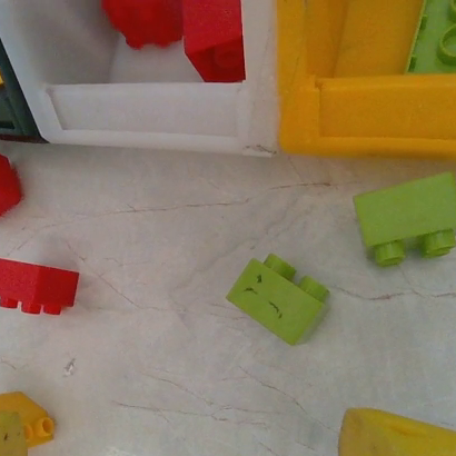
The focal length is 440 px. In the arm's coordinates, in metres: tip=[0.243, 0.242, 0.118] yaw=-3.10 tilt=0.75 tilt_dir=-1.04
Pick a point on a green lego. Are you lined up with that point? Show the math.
Green lego: at (419, 211)
Going straight down, the gripper lands at: (278, 390)
Error right in the picture ≈ 0.057 m
Error up in the picture ≈ 0.063 m
Picture right, in the arm's axes = (cos(yaw), sin(yaw)) = (cos(-3.10), sin(-3.10)) = (-0.999, -0.042)
Picture up, in the arm's axes = (-sin(yaw), cos(yaw)) = (0.042, -0.999)
Move = error right * picture right + error up * picture up = 0.057 * (-0.999, -0.042) + 0.063 * (0.042, -0.999) = (-0.054, -0.065) m
New position = tip + move = (0.243, 0.242) + (-0.054, -0.065) = (0.189, 0.177) m
Distance to move = sqrt((-0.054)^2 + (-0.065)^2) = 0.085 m
Lined up (within 0.02 m)? 0.085 >= 0.02, so no
